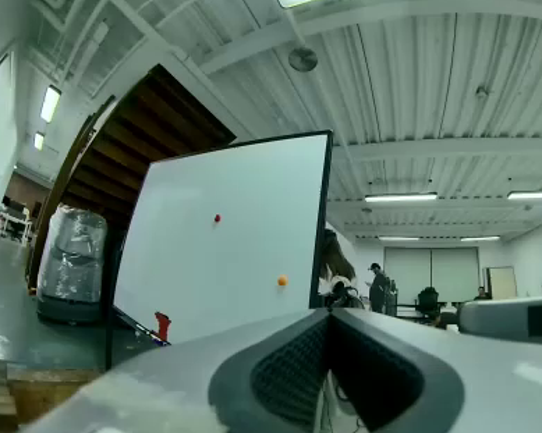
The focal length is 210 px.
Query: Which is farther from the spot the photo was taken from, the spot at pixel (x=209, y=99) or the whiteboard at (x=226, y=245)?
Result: the spot at pixel (x=209, y=99)
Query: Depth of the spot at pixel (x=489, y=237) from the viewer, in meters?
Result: about 3.158m
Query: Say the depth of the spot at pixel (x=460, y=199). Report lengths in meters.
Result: about 2.992m
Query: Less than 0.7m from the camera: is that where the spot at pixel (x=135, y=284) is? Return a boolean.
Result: false
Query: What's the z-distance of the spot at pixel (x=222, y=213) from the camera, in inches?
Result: about 32.8in
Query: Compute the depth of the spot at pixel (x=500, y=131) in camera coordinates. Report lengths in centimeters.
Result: about 138.8cm
